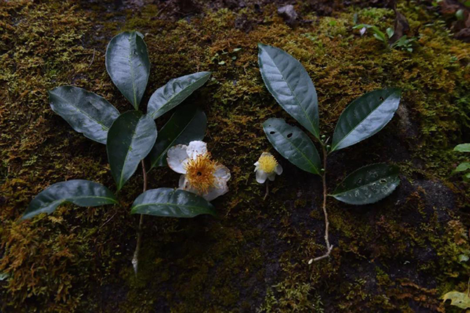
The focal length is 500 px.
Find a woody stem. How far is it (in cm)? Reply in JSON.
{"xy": [324, 206], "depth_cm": 31.6}
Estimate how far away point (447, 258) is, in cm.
30.5
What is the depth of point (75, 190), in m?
0.287
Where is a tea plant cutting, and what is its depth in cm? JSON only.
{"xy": [130, 135], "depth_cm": 30.3}
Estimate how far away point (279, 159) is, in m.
0.334
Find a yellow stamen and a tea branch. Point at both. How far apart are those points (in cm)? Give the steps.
Yellow stamen: pixel (201, 172), depth ≈ 30.9 cm
Tea branch: pixel (139, 229), depth ≈ 30.1 cm
Offset across the image ≈ 5.0 cm
Depth offset = 30.9 - 30.1 = 0.8 cm
Straight-line distance = √(offset across the image² + depth offset²) = √(5.0² + 0.8²) = 5.1 cm
